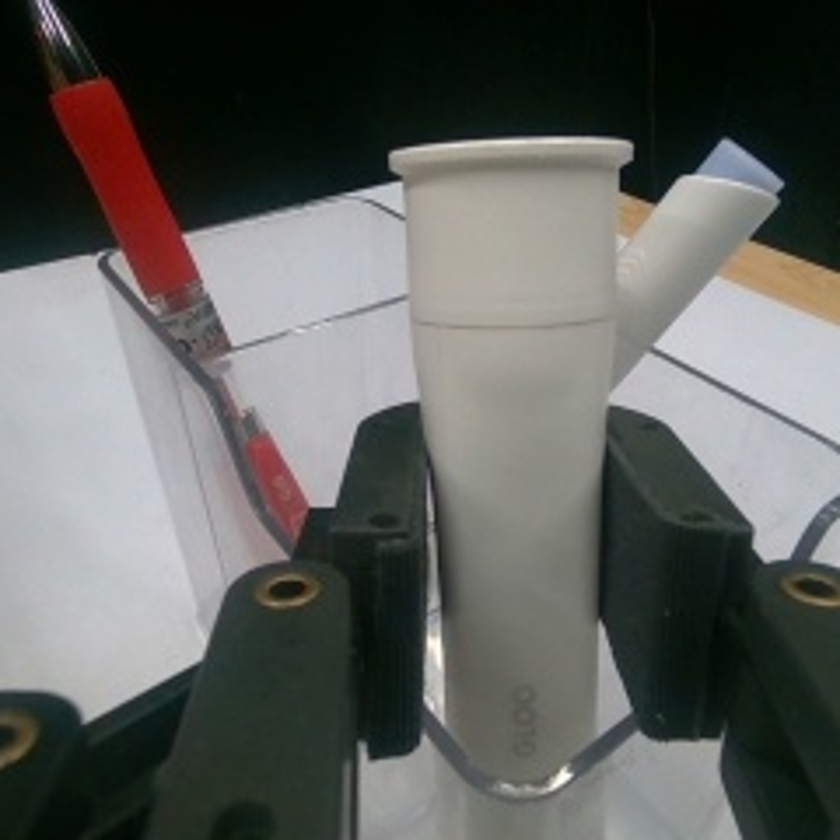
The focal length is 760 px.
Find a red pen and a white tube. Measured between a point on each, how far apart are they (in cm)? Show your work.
Red pen: pixel (89, 110), depth ~ 13.2 cm
White tube: pixel (712, 208), depth ~ 10.0 cm
Difference in the image plane ~ 10.0 cm
Depth difference = 13.2 - 10.0 = 3.2 cm
Straight-line distance = sqrt(difference in the image plane**2 + depth difference**2) = sqrt(10.0**2 + 3.2**2) = 10.5 cm
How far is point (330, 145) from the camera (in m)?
1.093
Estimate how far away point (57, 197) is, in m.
0.814
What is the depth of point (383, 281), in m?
0.177
